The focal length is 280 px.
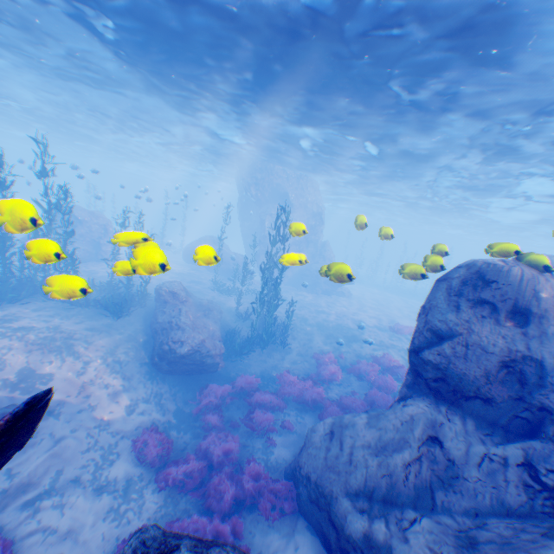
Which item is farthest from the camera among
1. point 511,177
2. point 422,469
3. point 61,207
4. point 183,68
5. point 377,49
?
point 511,177

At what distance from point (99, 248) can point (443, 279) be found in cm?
2734

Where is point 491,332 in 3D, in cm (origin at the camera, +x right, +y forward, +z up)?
(509, 659, -133)

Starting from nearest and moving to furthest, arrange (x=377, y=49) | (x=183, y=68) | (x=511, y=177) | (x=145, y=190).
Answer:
(x=377, y=49) < (x=183, y=68) < (x=511, y=177) < (x=145, y=190)

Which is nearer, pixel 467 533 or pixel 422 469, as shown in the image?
pixel 467 533

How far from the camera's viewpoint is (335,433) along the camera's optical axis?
311 inches

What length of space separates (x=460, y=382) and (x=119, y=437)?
1060 cm

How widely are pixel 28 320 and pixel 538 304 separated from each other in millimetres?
18110

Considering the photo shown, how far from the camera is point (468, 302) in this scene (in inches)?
275

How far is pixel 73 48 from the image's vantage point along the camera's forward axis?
1352cm

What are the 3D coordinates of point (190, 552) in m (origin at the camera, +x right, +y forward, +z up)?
(-1.05, 3.33, -3.32)

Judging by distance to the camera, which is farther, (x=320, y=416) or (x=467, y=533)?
(x=320, y=416)

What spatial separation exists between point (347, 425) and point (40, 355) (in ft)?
36.7

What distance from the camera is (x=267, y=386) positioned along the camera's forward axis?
13773 millimetres

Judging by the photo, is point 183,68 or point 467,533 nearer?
point 467,533

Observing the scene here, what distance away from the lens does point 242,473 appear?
30.1ft

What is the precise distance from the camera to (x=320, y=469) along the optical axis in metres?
7.30

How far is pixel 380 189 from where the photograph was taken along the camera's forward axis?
1224 inches

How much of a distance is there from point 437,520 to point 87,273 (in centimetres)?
2432

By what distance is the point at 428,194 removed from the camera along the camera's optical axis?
28.9 metres

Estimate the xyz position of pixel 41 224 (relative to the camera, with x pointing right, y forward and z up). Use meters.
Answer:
(-4.25, 4.99, 0.94)

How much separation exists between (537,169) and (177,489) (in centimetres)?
2446

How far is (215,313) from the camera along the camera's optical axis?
17.7 m
